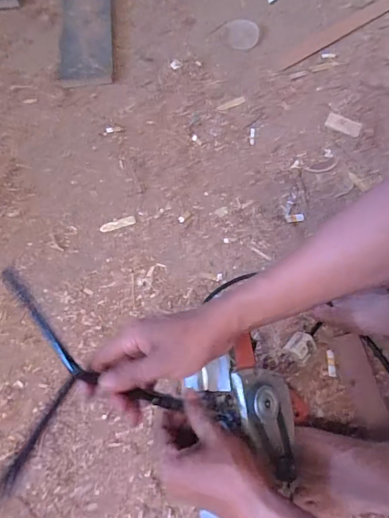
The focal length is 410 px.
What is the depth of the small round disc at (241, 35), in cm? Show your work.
Opposite edges: (221, 34), (261, 34)
Actual size ≈ 8.7 cm
Apparent size = 261 − 221 = 40 px
Depth = focal length × actual size / apparent size = 410 × 8.7 / 40 = 89.2 cm
